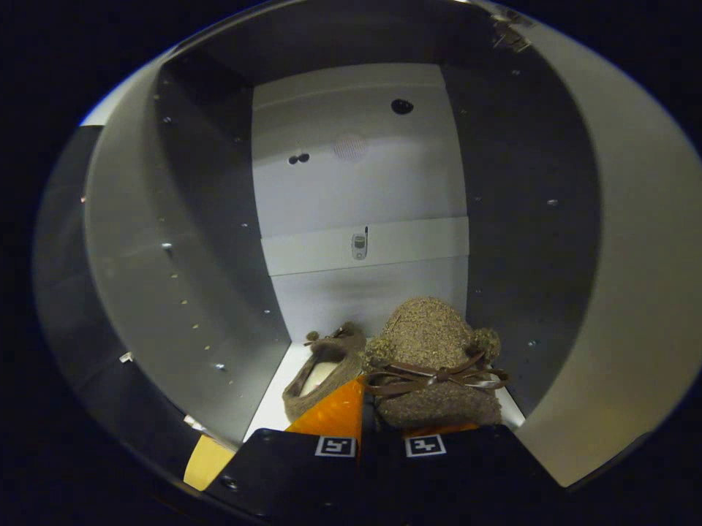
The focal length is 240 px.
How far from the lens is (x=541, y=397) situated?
0.142 metres

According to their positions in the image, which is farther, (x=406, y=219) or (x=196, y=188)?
(x=406, y=219)

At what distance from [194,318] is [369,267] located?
263mm

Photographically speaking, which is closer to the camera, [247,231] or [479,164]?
[479,164]

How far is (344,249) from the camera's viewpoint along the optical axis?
1.202 ft

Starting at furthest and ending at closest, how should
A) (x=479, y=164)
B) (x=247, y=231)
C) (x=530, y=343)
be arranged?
(x=247, y=231) → (x=479, y=164) → (x=530, y=343)

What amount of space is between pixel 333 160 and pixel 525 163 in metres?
0.257

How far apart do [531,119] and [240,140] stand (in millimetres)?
374

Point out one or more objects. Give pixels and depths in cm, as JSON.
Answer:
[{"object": "shoe cabinet", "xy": [363, 190], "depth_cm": 33.5}]

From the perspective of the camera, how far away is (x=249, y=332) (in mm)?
307

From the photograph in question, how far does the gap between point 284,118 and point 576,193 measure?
15.40 inches

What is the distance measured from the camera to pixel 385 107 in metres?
0.289

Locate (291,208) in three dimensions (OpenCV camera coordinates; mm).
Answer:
(-93, -96, 353)

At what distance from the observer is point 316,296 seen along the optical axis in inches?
15.70

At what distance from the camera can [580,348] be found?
0.341 feet

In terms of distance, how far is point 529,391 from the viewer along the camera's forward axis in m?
0.169

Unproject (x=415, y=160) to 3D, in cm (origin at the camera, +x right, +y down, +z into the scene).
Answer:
(8.9, -17.4, 31.2)

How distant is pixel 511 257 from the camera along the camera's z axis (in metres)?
0.221
